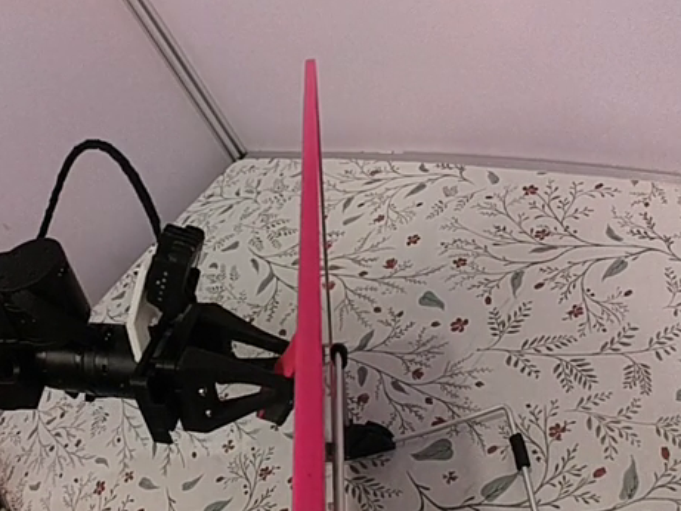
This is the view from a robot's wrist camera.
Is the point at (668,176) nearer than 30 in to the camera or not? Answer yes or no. yes
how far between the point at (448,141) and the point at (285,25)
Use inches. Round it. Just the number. 11
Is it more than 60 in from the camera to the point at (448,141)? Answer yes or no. no
